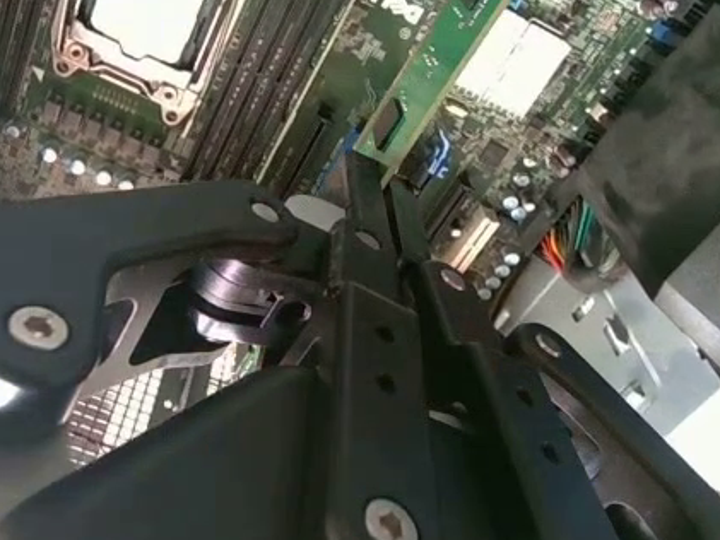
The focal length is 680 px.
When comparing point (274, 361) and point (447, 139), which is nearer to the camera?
point (274, 361)

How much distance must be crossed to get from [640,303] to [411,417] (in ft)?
0.802

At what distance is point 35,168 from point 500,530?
33.2 cm

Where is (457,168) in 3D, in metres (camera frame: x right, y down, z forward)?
(0.050, -0.053, 0.354)

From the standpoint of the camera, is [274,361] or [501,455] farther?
[274,361]

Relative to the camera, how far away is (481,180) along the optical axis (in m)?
0.358

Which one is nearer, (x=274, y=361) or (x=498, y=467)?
(x=498, y=467)

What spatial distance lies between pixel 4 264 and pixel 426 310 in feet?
0.230

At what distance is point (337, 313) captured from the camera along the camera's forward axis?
97 mm

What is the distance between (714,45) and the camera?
0.276m

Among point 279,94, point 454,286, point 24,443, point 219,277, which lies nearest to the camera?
point 24,443

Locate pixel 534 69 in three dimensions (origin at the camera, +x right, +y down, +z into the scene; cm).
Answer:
(8.1, -9.3, 31.3)

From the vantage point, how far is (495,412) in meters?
0.093

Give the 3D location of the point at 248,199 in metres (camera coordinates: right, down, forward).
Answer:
(-0.019, -0.012, 0.117)

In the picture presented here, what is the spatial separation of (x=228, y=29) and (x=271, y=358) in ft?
0.761

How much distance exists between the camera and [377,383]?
0.085 meters

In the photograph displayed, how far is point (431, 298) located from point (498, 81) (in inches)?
8.69

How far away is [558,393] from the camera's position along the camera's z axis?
0.118 meters

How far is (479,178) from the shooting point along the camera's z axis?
357 millimetres

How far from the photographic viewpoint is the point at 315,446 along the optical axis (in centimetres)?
7.7

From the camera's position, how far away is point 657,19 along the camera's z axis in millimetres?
313

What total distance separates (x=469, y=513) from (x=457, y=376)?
2.6 centimetres

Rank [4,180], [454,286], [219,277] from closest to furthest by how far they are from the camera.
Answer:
[219,277], [454,286], [4,180]
